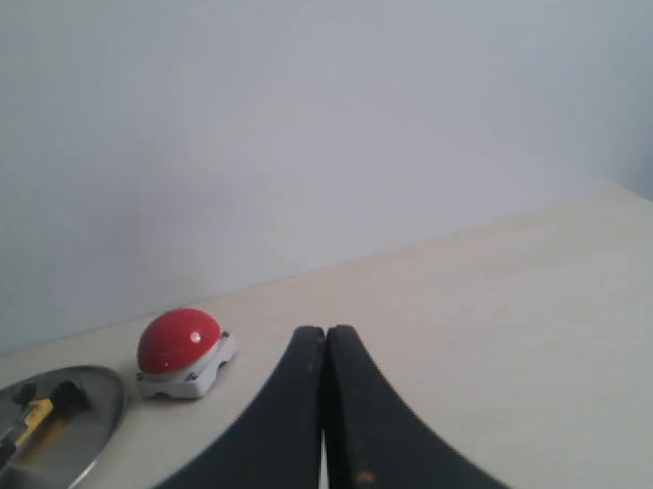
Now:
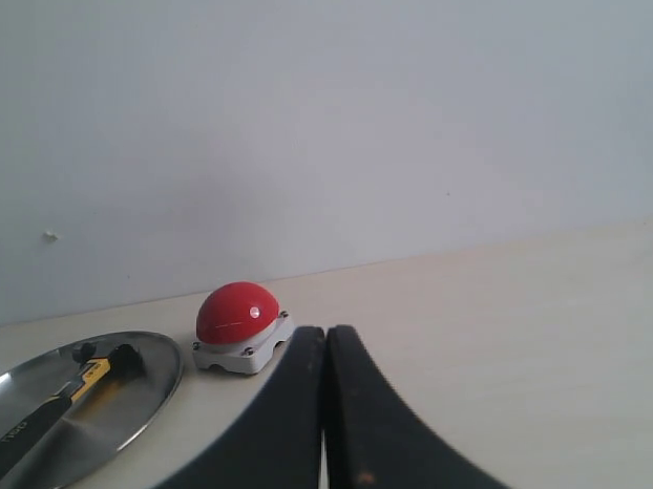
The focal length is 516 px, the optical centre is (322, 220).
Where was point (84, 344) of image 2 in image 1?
[24, 385]
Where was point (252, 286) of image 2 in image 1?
[191, 312]
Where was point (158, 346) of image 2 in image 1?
[100, 380]
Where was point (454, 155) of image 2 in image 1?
[375, 165]
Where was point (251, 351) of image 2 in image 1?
[195, 375]
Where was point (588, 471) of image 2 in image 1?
[505, 454]
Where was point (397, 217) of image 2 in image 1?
[328, 227]
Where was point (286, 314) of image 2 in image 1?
[227, 334]
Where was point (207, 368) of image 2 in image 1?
[152, 397]
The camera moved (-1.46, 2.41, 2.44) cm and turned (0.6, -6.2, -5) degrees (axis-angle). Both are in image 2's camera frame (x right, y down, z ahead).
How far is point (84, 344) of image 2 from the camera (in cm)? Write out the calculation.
In image 1: (24, 385)
Lens distortion: small
Corrected for the turn = (24, 385) rotated by (-0.6, 6.2, 5) degrees = (81, 359)
Shift in y = 359 − 344 = 15 px
Pixels from centre = 359 − 220 = 139 px
Depth = (focal length × move down − pixels from centre × move ahead) / shift = (516 × 2.41 − 139 × 2.44) / 15 = (1243.56 − 339.16) / 15 = 904.4 / 15 = 60.3 cm
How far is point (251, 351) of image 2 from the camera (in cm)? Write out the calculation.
In image 1: (195, 375)
Lens distortion: small
Corrected for the turn = (195, 375) rotated by (-0.6, 6.2, 5) degrees = (240, 368)
Shift in y = 368 − 351 = 17 px
Pixels from centre = 368 − 220 = 148 px
Depth = (focal length × move down − pixels from centre × move ahead) / shift = (516 × 2.41 − 148 × 2.44) / 17 = (1243.56 − 361.12) / 17 = 882.44 / 17 = 51.9 cm
